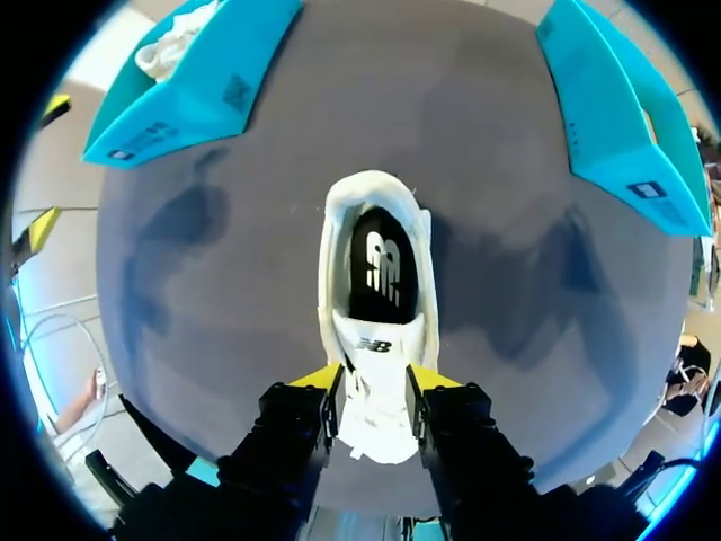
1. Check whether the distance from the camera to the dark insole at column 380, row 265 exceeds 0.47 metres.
No.
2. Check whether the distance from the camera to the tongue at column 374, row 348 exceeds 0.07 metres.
Yes.
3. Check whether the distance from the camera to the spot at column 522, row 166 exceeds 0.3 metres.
No.
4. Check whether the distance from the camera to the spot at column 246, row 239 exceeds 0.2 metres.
Yes.
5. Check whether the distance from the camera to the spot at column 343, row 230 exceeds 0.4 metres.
No.
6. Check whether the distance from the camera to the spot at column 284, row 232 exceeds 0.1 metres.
Yes.
